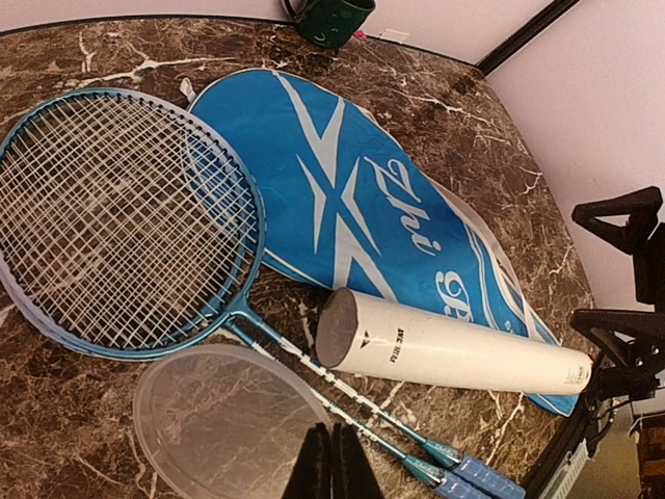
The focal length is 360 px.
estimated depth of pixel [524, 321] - 0.430 meters
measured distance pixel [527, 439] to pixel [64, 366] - 0.525 meters
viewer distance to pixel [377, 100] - 0.463 meters
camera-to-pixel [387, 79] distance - 0.496 meters
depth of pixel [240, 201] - 0.284 meters
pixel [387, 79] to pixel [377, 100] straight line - 0.065 meters
